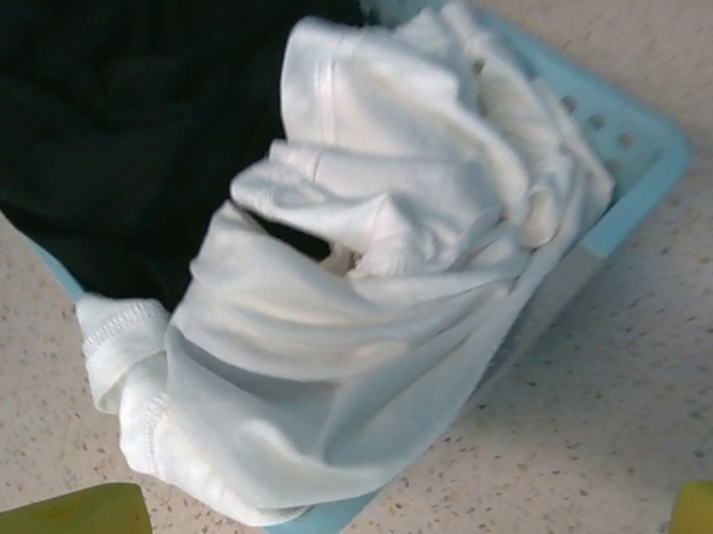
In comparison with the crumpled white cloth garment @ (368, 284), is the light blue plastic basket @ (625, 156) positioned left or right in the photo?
Right.

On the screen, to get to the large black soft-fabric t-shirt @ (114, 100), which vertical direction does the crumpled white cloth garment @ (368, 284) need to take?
Up.

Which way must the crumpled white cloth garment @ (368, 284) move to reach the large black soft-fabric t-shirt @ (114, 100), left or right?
Left.

